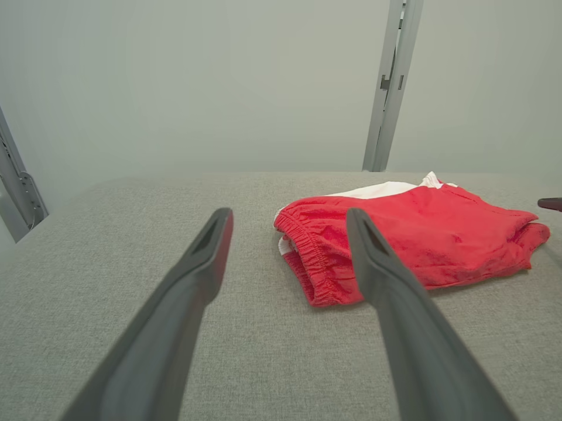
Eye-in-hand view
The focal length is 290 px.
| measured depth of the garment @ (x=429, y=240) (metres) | 0.26 |
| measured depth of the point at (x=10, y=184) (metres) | 0.71 |
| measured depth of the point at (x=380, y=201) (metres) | 0.35 |
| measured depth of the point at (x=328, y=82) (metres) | 0.70 |
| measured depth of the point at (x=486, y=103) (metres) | 0.75 |
